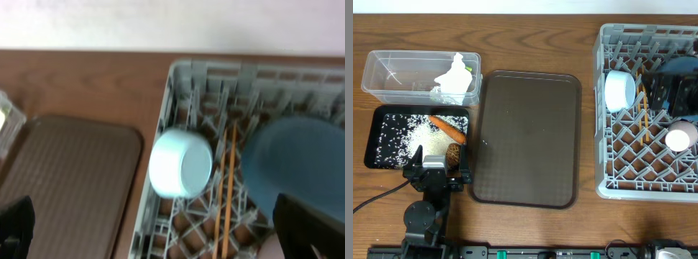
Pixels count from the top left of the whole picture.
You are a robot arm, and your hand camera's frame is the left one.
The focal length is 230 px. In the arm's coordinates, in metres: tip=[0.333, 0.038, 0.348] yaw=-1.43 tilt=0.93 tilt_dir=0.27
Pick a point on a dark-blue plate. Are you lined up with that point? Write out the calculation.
Dark-blue plate: pixel (312, 169)
Going straight down, the gripper lands at: (188, 243)
Gap right in the picture: about 0.188 m
Gap up in the picture: about 0.093 m
Picture right, in the arm's axes = (cos(yaw), sin(yaw)) = (cos(-1.43), sin(-1.43)) = (0.140, -0.990)
Picture up, in the arm's axes = (-sin(yaw), cos(yaw)) = (0.990, 0.140)
Move = gap right * picture right + gap up * picture up = 0.188 * (0.140, -0.990) + 0.093 * (0.990, 0.140) = (0.118, -0.173) m
New position = tip + move = (0.333, 0.038) + (0.118, -0.173) = (0.451, -0.135) m
Length of the move = sqrt(0.118^2 + (-0.173)^2) = 0.209 m
Lined up (within 0.02 m)? 0.209 >= 0.02, so no
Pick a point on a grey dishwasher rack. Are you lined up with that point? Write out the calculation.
Grey dishwasher rack: pixel (197, 78)
Going straight down, the gripper lands at: (188, 243)
Gap right in the picture: about 0.039 m
Gap up in the picture: about 0.313 m
Picture right, in the arm's axes = (cos(yaw), sin(yaw)) = (cos(-1.43), sin(-1.43)) = (0.140, -0.990)
Picture up, in the arm's axes = (-sin(yaw), cos(yaw)) = (0.990, 0.140)
Move = gap right * picture right + gap up * picture up = 0.039 * (0.140, -0.990) + 0.313 * (0.990, 0.140) = (0.315, 0.005) m
New position = tip + move = (0.333, 0.038) + (0.315, 0.005) = (0.648, 0.043) m
Length of the move = sqrt(0.315^2 + 0.005^2) = 0.315 m
Lined up (within 0.02 m)? 0.315 >= 0.02, so no
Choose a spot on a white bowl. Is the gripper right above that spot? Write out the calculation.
White bowl: pixel (180, 162)
Going straight down, the gripper lands at: (188, 243)
Gap right in the picture: about -0.001 m
Gap up in the picture: about 0.105 m
Picture right, in the arm's axes = (cos(yaw), sin(yaw)) = (cos(-1.43), sin(-1.43)) = (0.140, -0.990)
Picture up, in the arm's axes = (-sin(yaw), cos(yaw)) = (0.990, 0.140)
Move = gap right * picture right + gap up * picture up = -0.001 * (0.140, -0.990) + 0.105 * (0.990, 0.140) = (0.104, 0.016) m
New position = tip + move = (0.333, 0.038) + (0.104, 0.016) = (0.437, 0.054) m
Length of the move = sqrt(0.104^2 + 0.016^2) = 0.105 m
Lined up (within 0.02 m)? 0.105 >= 0.02, so no
